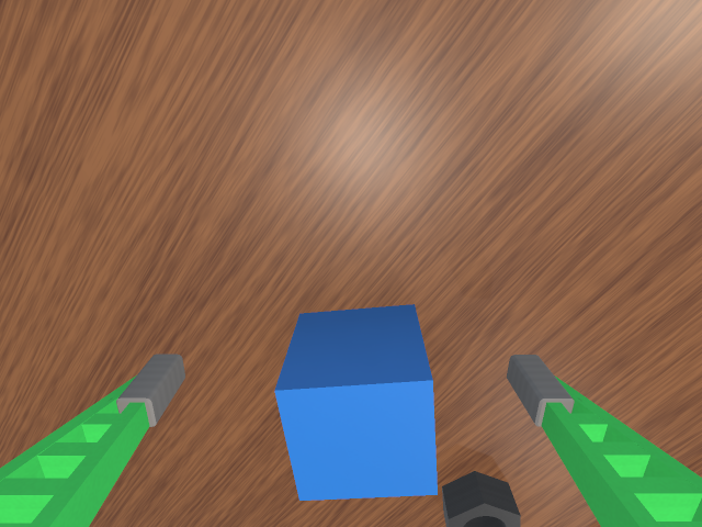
(1) Is the nut near (478, 502) farther from the camera than the cube near (359, 405)? Yes or no?
Solution: Yes.
(2) Depth reading at point (523, 513)? (Unit: millimeters) Leave out the unit.
Solution: 158
(3) which one is more distant point (351, 248) or point (541, 524)
Solution: point (541, 524)
(4) how far the cube near (359, 405) from the nut near (478, 502)
(Unit: millimeters) Leave out the unit.
Solution: 82
